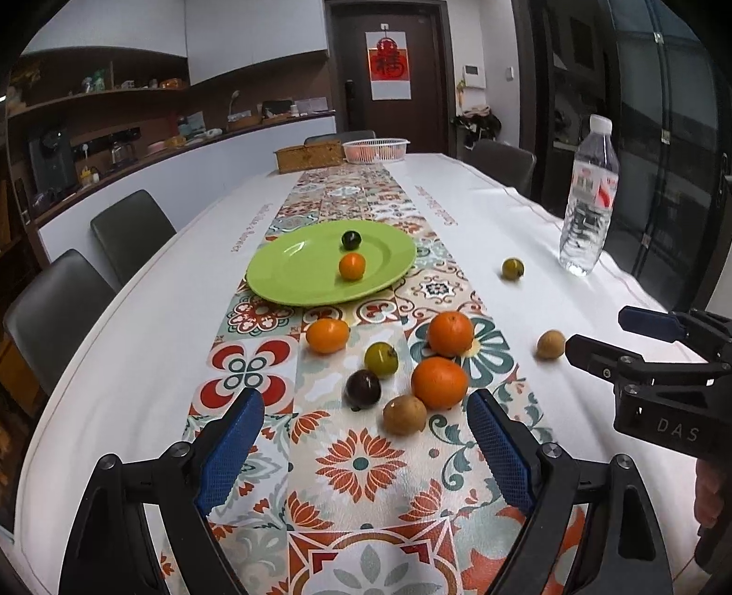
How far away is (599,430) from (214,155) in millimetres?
2243

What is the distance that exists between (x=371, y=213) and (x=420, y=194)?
161 mm

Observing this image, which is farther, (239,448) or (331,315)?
(331,315)

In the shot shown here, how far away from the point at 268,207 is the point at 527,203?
60.9 centimetres

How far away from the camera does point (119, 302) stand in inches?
14.64

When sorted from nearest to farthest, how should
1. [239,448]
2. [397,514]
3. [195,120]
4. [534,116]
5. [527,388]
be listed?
[239,448] < [397,514] < [527,388] < [534,116] < [195,120]

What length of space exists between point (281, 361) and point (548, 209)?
2.252 m

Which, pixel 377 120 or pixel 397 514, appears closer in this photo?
pixel 397 514

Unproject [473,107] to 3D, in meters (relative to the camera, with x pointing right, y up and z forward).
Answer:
(0.870, 1.566, 1.856)

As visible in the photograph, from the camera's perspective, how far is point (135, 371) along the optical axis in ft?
0.794

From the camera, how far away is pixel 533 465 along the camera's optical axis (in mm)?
61

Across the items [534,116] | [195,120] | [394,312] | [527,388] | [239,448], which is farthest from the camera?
[195,120]

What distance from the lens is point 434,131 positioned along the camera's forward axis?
217.0 cm

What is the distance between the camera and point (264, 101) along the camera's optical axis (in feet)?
5.732

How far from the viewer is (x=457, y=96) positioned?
6.033 ft

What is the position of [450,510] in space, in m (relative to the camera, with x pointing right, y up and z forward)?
(0.051, -0.127, 0.133)

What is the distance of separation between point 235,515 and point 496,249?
431 mm

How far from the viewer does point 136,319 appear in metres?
0.326

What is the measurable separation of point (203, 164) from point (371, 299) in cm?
181.6

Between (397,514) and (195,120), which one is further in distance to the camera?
(195,120)

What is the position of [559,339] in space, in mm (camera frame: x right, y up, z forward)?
(168, -34, 207)

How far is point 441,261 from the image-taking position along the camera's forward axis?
1.191ft

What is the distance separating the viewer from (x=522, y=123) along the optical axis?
1456 mm
